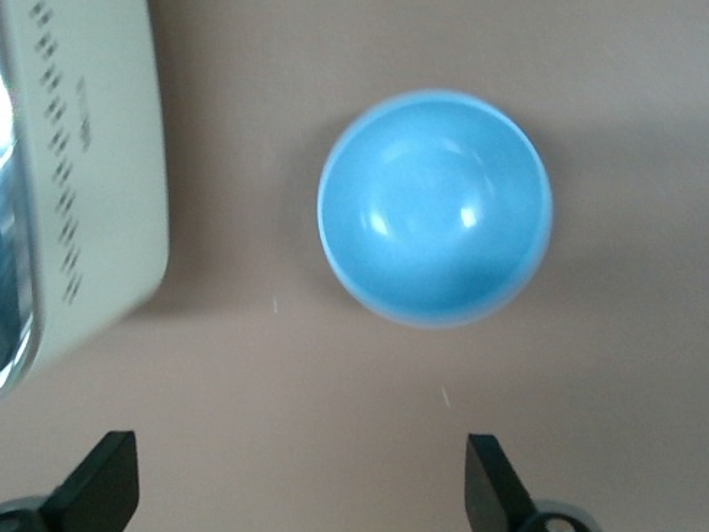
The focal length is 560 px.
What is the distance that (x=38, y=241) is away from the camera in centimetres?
22.3

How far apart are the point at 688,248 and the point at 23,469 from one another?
520 millimetres

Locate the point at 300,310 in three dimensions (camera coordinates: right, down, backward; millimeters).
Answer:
(-39, 32, -400)

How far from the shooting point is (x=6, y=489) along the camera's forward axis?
1.438 feet

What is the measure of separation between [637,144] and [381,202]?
0.567ft

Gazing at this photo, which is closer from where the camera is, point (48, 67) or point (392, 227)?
point (48, 67)

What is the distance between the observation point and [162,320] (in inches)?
15.92

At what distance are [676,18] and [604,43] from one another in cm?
4.5

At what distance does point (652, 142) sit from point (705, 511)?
273 mm

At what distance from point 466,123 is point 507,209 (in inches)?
2.37

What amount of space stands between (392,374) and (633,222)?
7.66 inches

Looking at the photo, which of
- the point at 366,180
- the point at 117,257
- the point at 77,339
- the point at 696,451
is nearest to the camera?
the point at 77,339

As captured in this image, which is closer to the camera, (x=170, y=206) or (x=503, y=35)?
(x=503, y=35)

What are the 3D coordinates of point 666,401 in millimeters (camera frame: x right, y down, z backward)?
(221, 96, -403)

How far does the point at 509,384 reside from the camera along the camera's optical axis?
15.96 inches

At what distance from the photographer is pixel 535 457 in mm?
416

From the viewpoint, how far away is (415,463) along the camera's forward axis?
42.0 cm

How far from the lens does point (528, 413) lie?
409 millimetres

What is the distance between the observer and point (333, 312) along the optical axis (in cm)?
40.0

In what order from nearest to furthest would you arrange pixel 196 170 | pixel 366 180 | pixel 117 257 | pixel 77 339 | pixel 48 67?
pixel 48 67 < pixel 77 339 < pixel 117 257 < pixel 366 180 < pixel 196 170

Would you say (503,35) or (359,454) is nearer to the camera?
(503,35)

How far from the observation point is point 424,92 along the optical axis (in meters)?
0.368

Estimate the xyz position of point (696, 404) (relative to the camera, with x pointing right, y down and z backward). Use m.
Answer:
(0.242, 0.098, -0.403)
